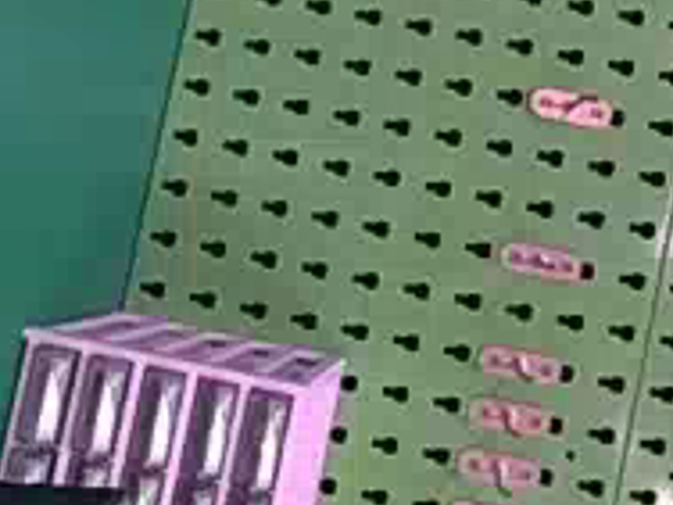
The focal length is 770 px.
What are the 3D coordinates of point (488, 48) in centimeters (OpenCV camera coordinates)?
(14.6, -19.6, 72.1)

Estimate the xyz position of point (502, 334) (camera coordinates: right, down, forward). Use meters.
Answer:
(0.159, 0.079, 0.725)

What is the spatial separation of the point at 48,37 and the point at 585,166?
0.456 meters

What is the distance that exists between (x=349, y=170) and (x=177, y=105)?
0.175 meters

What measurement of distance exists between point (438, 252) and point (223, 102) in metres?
0.253

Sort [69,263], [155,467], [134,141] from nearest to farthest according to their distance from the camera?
[155,467] < [69,263] < [134,141]

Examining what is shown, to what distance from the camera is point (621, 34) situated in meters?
0.695

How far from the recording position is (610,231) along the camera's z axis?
2.302ft

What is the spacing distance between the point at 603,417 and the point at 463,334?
154mm

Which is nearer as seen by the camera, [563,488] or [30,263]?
[30,263]

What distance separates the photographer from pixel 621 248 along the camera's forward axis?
27.55 inches

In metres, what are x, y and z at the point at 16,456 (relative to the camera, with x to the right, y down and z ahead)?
(-0.233, 0.151, 0.647)

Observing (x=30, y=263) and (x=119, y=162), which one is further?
(x=119, y=162)

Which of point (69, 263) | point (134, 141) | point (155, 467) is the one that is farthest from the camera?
point (134, 141)

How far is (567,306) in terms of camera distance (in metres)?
0.711

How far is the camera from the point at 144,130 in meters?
0.760

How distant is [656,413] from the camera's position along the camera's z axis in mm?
697

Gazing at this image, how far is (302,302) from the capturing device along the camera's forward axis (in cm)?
76.3

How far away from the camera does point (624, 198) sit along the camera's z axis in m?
0.698

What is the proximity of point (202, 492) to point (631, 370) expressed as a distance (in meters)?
0.388

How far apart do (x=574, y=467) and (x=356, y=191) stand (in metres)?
0.334

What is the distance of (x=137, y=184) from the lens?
0.771 metres
